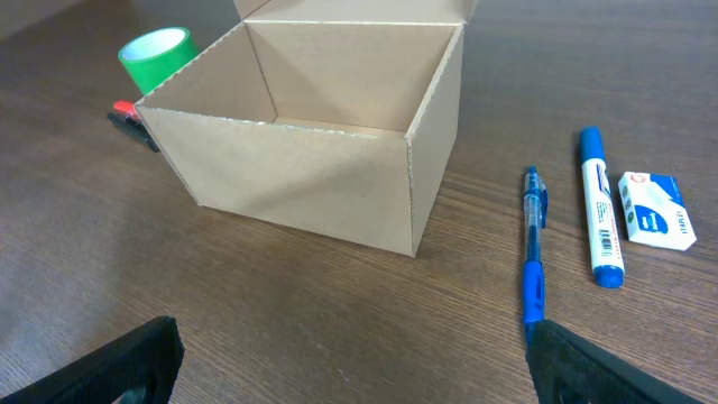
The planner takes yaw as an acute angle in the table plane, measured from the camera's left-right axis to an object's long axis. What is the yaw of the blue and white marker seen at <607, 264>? 73 degrees.
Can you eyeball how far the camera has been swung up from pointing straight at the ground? 42 degrees.
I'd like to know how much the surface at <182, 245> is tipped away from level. 0 degrees.
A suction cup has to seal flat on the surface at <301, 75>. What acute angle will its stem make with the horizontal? 3 degrees.
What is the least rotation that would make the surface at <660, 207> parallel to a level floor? 1 degree.
